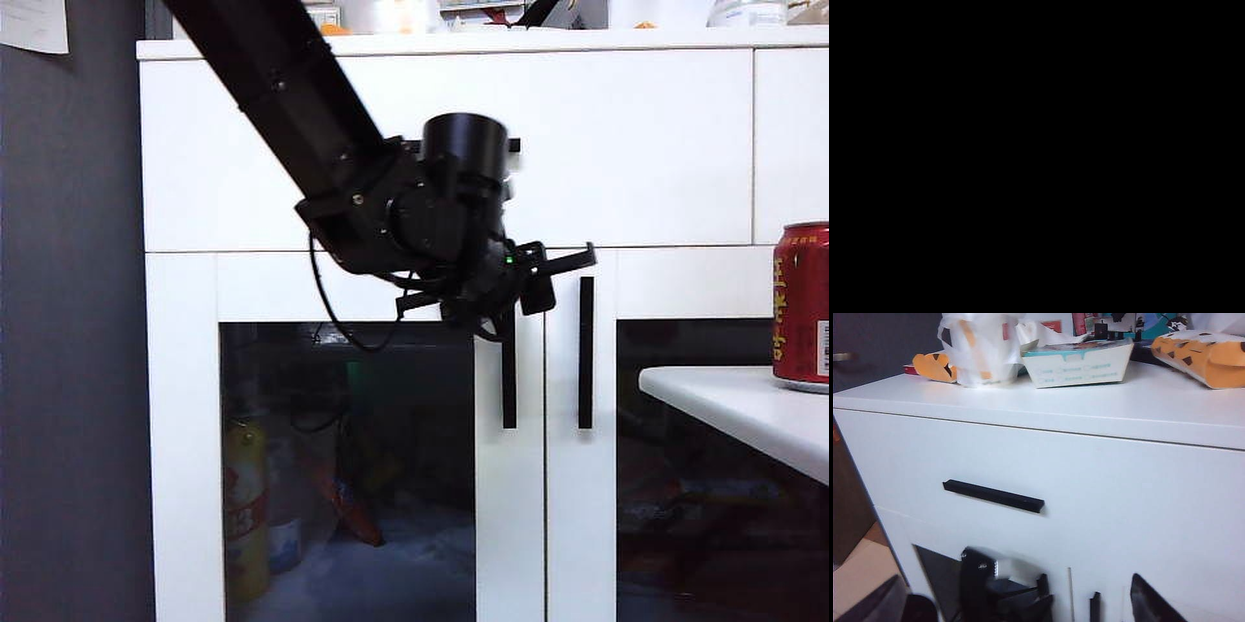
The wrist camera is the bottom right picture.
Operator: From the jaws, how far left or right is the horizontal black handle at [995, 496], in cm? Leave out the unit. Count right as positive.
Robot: -5.4
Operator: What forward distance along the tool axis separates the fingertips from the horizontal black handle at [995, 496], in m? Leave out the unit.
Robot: 0.223
